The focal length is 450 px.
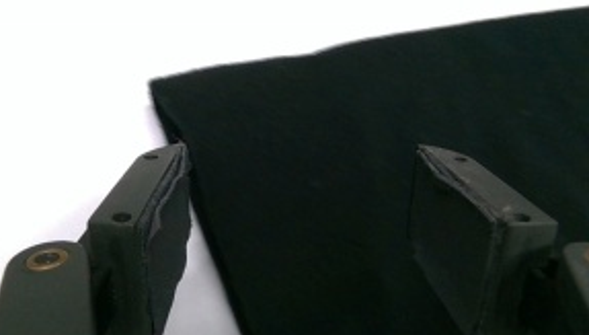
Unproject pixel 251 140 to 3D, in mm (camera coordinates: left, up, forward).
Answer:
(13, 8, 135)

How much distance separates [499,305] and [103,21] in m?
0.145

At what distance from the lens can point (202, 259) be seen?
11.4cm

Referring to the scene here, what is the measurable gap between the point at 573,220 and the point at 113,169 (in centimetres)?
14.4

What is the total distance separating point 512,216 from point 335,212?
0.195 ft

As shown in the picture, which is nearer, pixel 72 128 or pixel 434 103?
pixel 72 128

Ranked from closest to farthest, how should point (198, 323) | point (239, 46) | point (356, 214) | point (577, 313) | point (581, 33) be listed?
point (577, 313) → point (198, 323) → point (356, 214) → point (239, 46) → point (581, 33)

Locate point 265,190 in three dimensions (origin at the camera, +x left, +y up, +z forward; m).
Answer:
(0.009, -0.007, 0.129)

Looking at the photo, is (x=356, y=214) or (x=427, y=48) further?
(x=427, y=48)

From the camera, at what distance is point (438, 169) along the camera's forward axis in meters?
0.098

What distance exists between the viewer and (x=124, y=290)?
71 mm

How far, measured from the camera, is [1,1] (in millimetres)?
143

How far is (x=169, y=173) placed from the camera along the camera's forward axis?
0.088 meters

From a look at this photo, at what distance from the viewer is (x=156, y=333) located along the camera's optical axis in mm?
75

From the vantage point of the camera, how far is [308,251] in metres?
0.122

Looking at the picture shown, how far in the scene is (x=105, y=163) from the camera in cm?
12.1

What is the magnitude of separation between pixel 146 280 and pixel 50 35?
0.108 m

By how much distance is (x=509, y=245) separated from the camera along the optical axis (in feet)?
0.247

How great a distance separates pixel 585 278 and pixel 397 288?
6.2 cm

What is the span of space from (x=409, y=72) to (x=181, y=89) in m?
0.085

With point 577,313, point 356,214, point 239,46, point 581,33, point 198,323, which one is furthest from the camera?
point 581,33

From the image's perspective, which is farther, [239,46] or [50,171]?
[239,46]

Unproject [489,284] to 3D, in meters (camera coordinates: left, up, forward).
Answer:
(-0.033, -0.020, 0.078)
